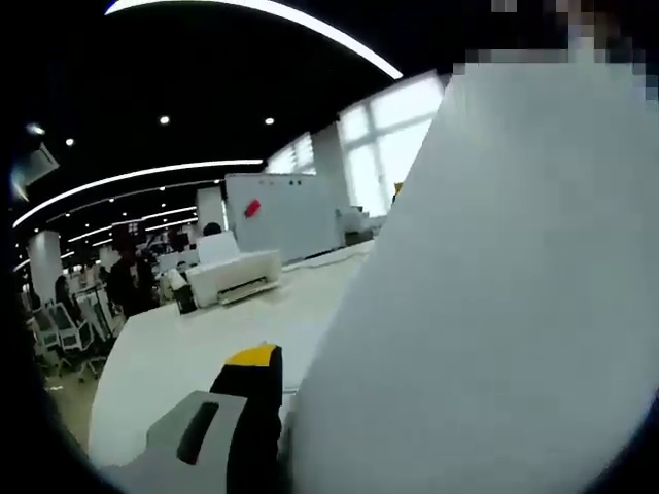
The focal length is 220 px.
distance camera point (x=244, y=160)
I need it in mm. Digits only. 3899
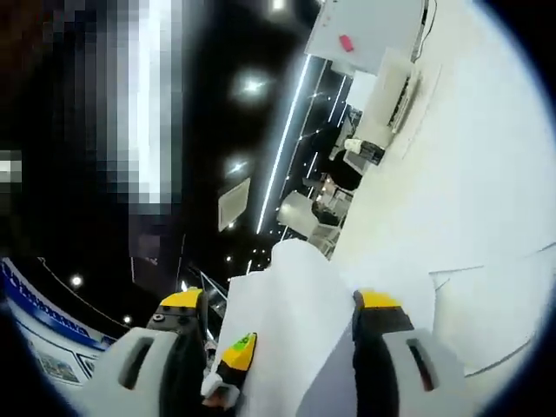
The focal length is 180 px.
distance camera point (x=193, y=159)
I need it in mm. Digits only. 2360
